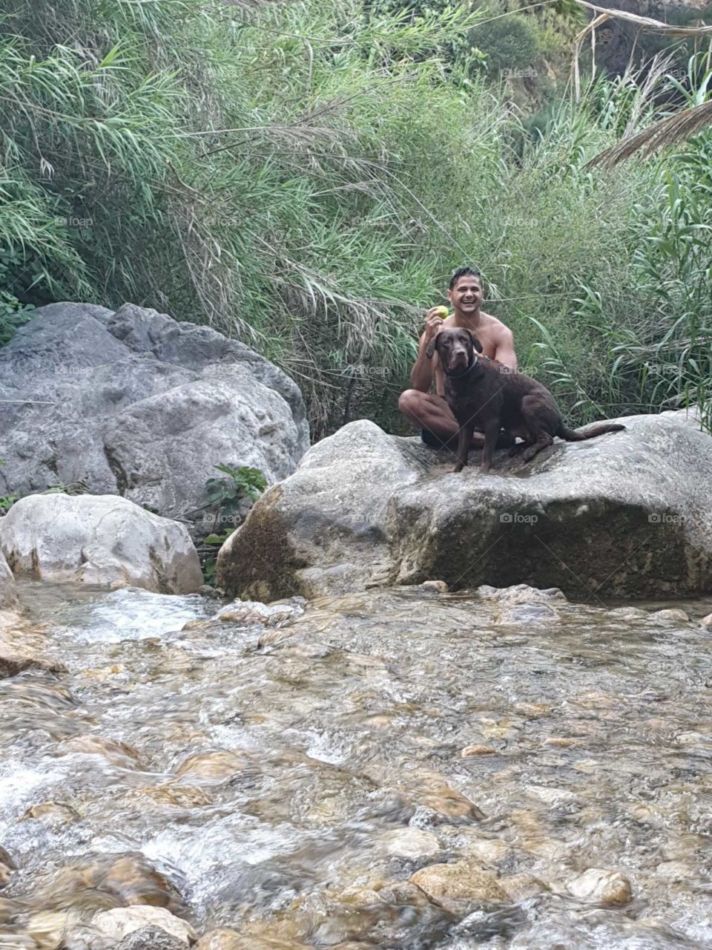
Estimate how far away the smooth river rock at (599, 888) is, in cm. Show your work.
Endpoints: (567, 885), (632, 894)
True size ≈ 11.2 cm
Size in pixels = √((632 - 567)² + (894 - 885)²) = 66 px
Focal length ≈ 1010 px
Depth = focal length × true size / size in pixels = 1010 × 11.2 / 66 = 171.4 cm
